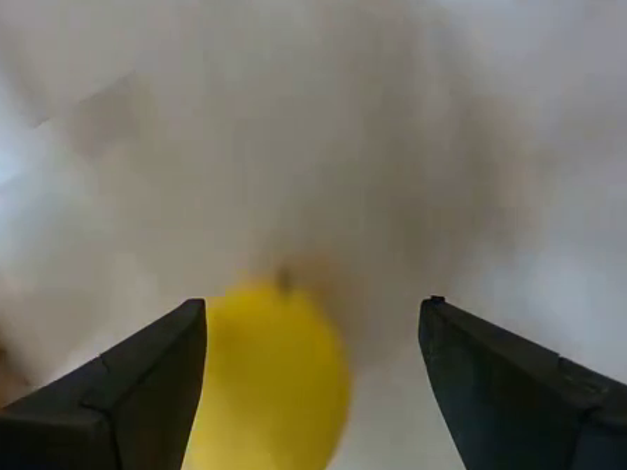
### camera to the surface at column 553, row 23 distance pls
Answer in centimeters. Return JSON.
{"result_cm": 11.0}

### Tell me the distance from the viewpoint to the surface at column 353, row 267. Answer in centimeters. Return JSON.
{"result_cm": 14.0}

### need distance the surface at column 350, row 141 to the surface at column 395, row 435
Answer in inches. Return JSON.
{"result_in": 4.2}

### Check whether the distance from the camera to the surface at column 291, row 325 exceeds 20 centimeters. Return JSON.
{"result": false}

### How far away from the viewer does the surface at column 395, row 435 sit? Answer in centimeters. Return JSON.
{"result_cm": 16.5}

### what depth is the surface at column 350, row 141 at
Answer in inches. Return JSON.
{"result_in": 4.9}

